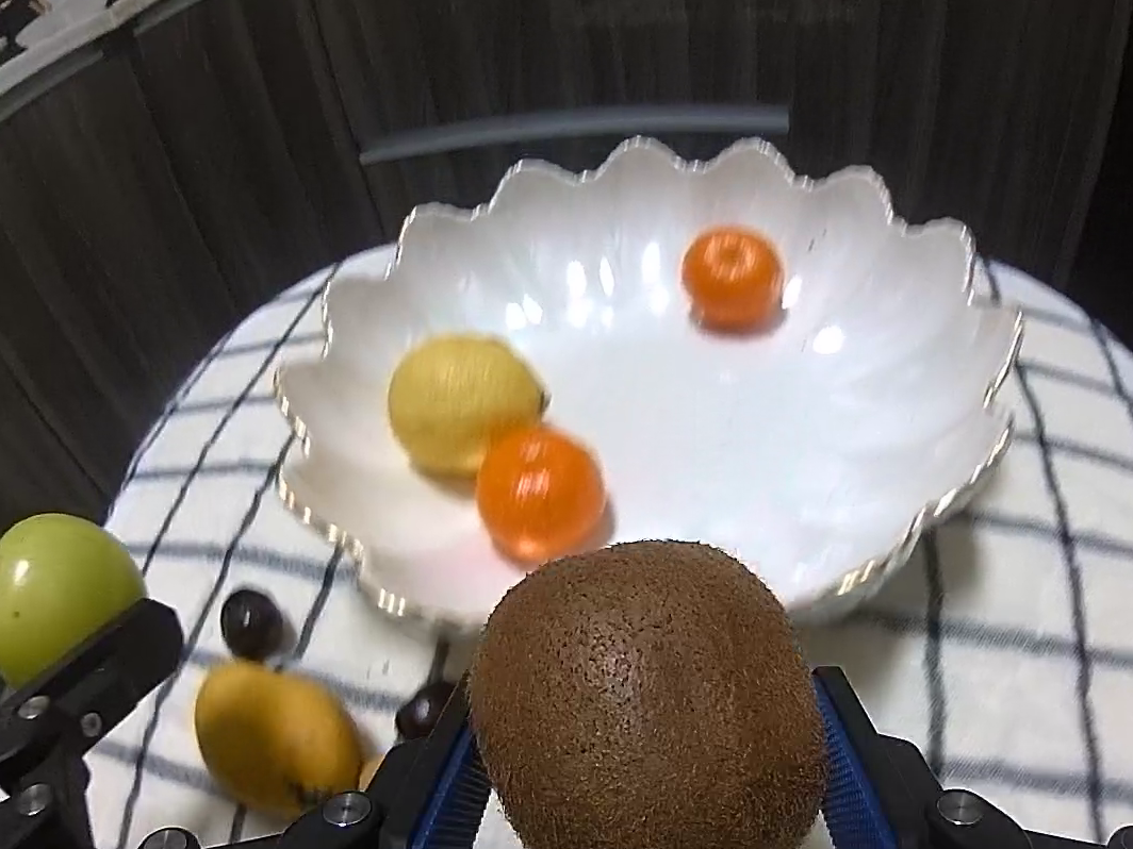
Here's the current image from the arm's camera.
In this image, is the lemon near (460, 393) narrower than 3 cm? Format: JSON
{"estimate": false}
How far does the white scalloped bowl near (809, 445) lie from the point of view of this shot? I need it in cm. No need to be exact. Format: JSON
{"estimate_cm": 26}
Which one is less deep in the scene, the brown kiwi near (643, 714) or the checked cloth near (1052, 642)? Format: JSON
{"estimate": "brown kiwi"}
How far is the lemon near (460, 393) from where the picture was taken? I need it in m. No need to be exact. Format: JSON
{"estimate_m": 0.23}
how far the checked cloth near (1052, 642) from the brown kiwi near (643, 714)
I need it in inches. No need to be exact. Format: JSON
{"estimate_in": 8}
